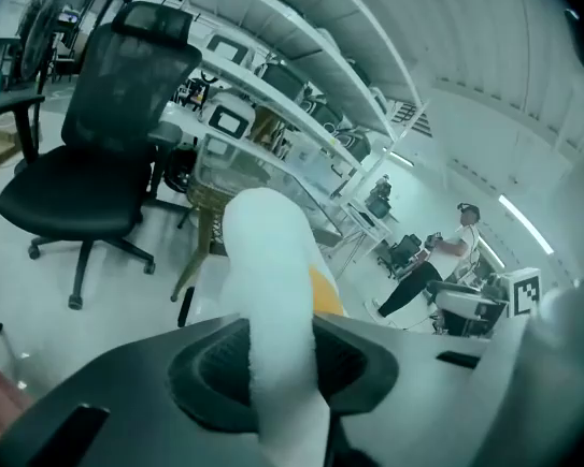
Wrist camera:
Q1. Is the surface at (347, 302) farther from the camera than the surface at (385, 123), or is it the other way around?
A1. The surface at (347, 302)

Q2. Is the surface at (387, 126) nearer to the camera than the surface at (376, 273), or the other way round?
A2. The surface at (387, 126)

Q3. As seen in the photo, which lies farther from the camera: the surface at (371, 307) or the surface at (187, 213)?
A3. The surface at (371, 307)

